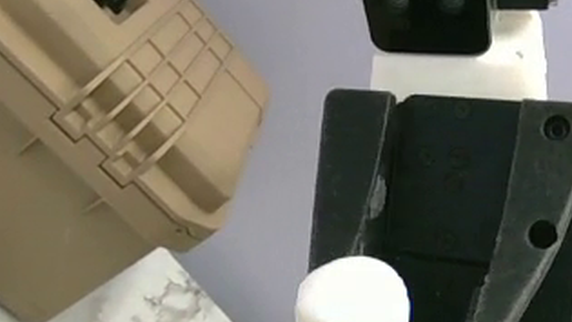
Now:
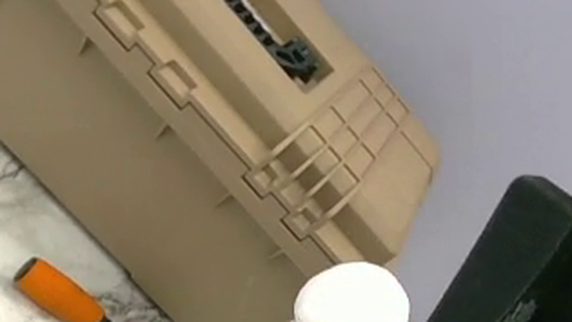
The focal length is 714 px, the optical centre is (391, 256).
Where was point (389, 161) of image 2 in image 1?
[215, 100]
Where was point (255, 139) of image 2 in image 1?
[62, 75]
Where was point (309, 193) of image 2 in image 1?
[129, 135]
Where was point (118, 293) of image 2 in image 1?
out of view
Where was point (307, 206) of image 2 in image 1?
[128, 149]
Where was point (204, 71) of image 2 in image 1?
out of view
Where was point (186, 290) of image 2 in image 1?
out of view
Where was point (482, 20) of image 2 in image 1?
out of view
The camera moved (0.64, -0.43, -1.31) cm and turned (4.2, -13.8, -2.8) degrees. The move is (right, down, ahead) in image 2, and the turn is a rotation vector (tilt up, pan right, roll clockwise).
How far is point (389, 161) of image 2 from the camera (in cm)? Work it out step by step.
Match in image 1: (215, 100)
Lens distortion: small
Without the rotation = (215, 100) rotated by (-4.2, 13.8, 2.8) degrees = (398, 154)
Parallax in x = 398 - 389 = 9 px, too small to triangulate
Estimated depth ≈ 57.4 cm
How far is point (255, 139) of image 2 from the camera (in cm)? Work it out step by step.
Match in image 1: (62, 75)
Lens distortion: small
Without the rotation = (62, 75) rotated by (-4.2, 13.8, 2.8) degrees = (263, 131)
Parallax in x = 263 - 255 = 8 px, too small to triangulate
Estimated depth ≈ 48.5 cm
